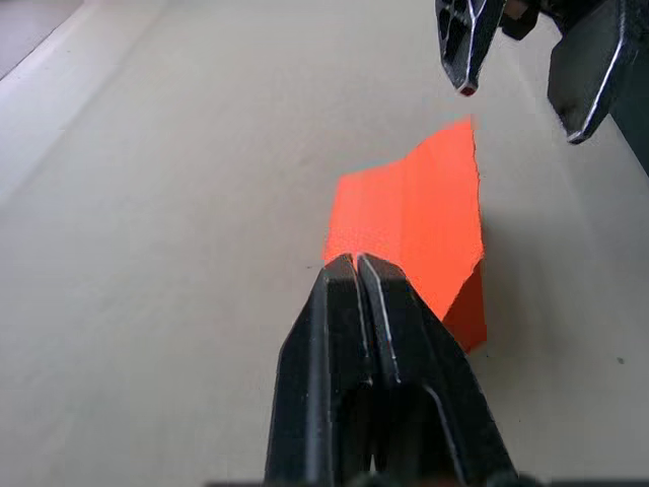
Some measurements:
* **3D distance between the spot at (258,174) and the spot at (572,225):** 6.5 in
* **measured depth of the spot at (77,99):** 9.7 in
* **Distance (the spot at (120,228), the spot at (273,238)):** 2.9 in
